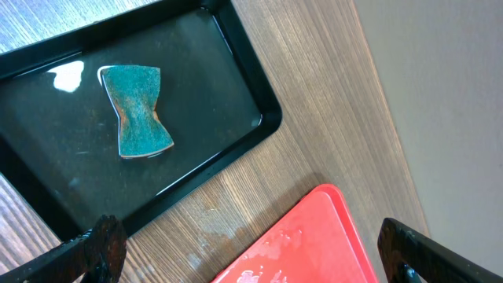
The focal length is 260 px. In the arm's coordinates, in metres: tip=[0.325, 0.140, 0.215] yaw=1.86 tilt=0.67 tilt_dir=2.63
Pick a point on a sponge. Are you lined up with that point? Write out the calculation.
Sponge: pixel (139, 112)
Spot straight below the gripper: (152, 169)
Offset right in the picture ≈ -0.018 m
Offset up in the picture ≈ 0.062 m
Picture right, in the arm's axes = (cos(yaw), sin(yaw)) = (cos(1.86), sin(1.86)) = (-0.285, 0.958)
Picture up, in the arm's axes = (-sin(yaw), cos(yaw)) = (-0.958, -0.285)
Move = offset right · picture right + offset up · picture up = -0.018 · (-0.285, 0.958) + 0.062 · (-0.958, -0.285) = (-0.054, -0.035) m
New position = tip + move = (0.325, 0.140) + (-0.054, -0.035) = (0.271, 0.105) m
Distance to move = √((-0.054)² + (-0.035)²) = 0.064 m
Lined up (within 0.02 m)? 0.064 ≥ 0.02, so no
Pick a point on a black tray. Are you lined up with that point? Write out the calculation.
Black tray: pixel (221, 94)
Spot straight below the gripper: (152, 169)
Offset right in the picture ≈ 0.082 m
Offset up in the picture ≈ 0.093 m
Picture right, in the arm's axes = (cos(yaw), sin(yaw)) = (cos(1.86), sin(1.86)) = (-0.285, 0.958)
Picture up, in the arm's axes = (-sin(yaw), cos(yaw)) = (-0.958, -0.285)
Move = offset right · picture right + offset up · picture up = 0.082 · (-0.285, 0.958) + 0.093 · (-0.958, -0.285) = (-0.112, 0.052) m
New position = tip + move = (0.325, 0.140) + (-0.112, 0.052) = (0.213, 0.192) m
Distance to move = √((-0.112)² + 0.052²) = 0.123 m
Lined up (within 0.02 m)? 0.123 ≥ 0.02, so no
